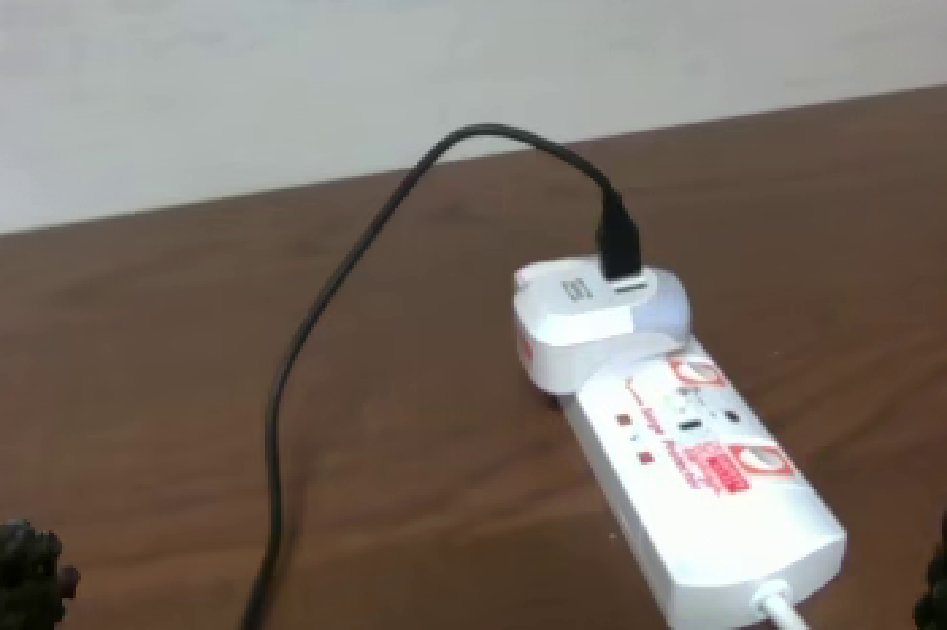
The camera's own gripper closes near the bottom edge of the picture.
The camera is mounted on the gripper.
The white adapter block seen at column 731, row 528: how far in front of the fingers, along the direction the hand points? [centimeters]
15.3 cm.
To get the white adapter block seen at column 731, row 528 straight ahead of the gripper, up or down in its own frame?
Down.
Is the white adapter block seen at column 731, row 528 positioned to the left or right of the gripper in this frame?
Right.
